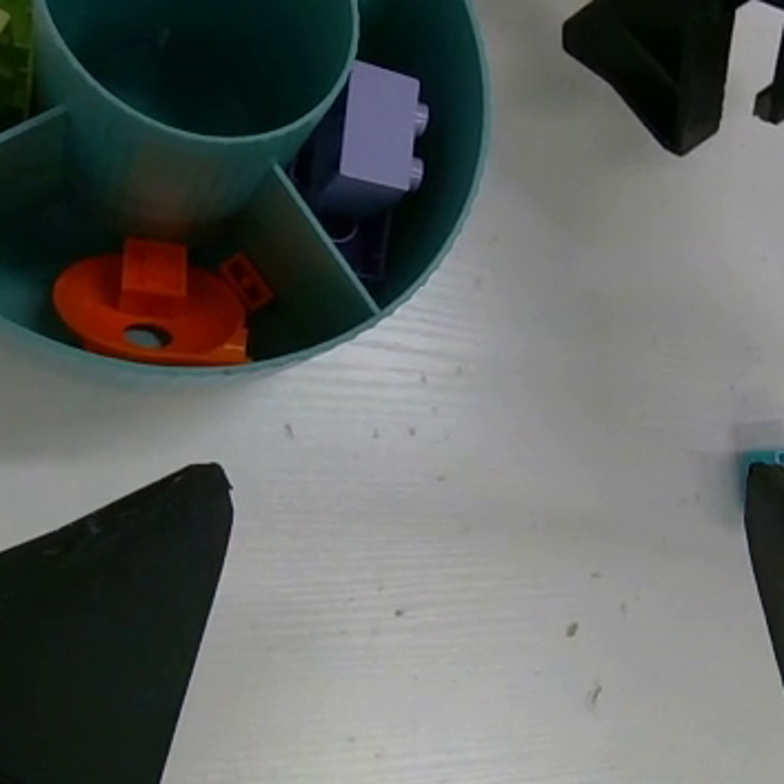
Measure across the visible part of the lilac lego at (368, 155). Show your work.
Physical span ≈ 4.4 cm
Edge pixels: (334, 216), (414, 77)
Span in pixels = sqrt((414 - 334)^2 + (216 - 77)^2) = 160 px
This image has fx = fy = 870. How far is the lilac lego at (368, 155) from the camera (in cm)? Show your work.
Distance = focal length * physical span / span in pixels = 870 * 4.4 / 160 = 23.9 cm
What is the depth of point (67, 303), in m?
0.221
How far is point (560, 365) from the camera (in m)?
0.340
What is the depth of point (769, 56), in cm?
41.1
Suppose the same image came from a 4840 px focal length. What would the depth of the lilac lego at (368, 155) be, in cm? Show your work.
Distance = focal length * physical span / span in pixels = 4840 * 4.4 / 160 = 133.1 cm
